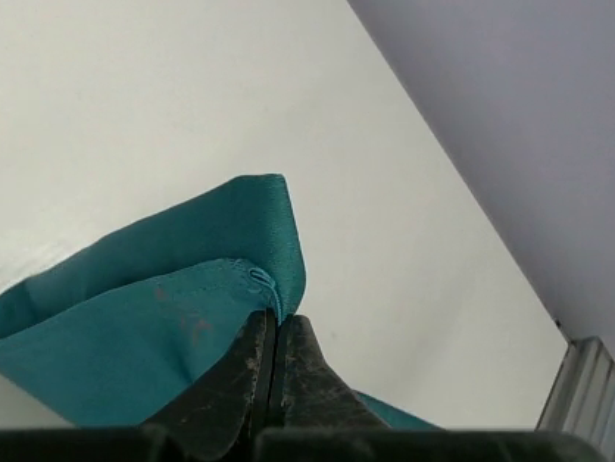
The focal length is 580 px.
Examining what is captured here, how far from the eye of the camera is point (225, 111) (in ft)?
1.532

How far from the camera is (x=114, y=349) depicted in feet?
0.619

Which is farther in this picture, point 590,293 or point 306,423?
point 590,293

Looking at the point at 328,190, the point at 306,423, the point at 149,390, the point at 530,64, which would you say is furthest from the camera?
the point at 530,64

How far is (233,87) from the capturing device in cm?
48.0

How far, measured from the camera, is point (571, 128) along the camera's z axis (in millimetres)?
610

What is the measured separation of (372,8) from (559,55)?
20.9 cm

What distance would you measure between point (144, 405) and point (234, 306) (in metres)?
0.071

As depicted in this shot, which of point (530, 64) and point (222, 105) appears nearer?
point (222, 105)

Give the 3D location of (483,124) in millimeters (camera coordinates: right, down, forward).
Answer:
(198, -120, 658)

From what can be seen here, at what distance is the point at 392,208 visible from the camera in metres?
0.561

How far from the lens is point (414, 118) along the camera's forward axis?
0.636 meters

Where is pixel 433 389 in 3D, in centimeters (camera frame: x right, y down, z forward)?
(11.4, 14.3, 51.4)

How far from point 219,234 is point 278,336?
4.5cm

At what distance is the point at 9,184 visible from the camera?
0.340 m

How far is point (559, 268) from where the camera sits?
69.7 centimetres

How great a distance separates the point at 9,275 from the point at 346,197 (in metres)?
0.292

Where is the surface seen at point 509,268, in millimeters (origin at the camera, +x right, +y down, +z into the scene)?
(233, 44, 663)

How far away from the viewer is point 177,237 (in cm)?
16.3

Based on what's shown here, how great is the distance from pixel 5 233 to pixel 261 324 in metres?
0.260

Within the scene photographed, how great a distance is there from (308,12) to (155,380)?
1.550 feet

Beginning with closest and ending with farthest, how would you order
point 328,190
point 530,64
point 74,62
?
point 74,62
point 328,190
point 530,64

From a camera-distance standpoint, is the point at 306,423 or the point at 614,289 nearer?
the point at 306,423
